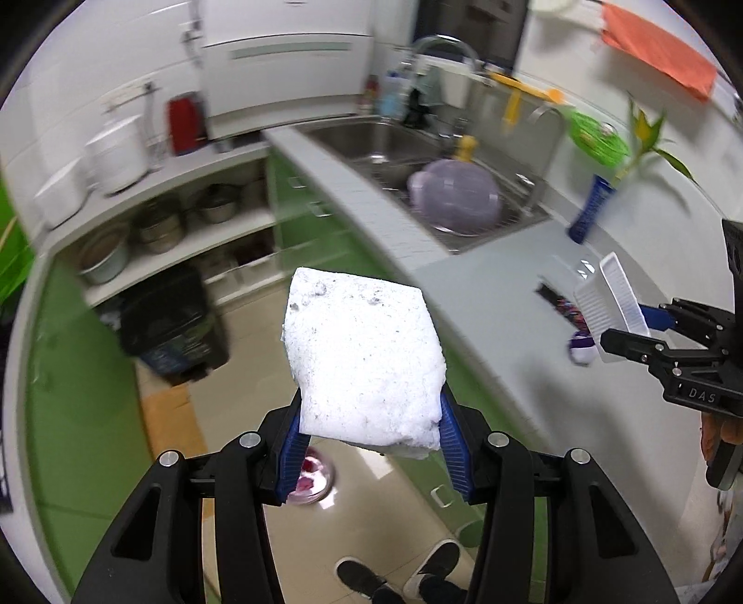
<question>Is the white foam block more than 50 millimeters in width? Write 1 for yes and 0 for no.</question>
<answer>1</answer>
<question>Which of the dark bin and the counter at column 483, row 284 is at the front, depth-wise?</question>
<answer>The counter</answer>
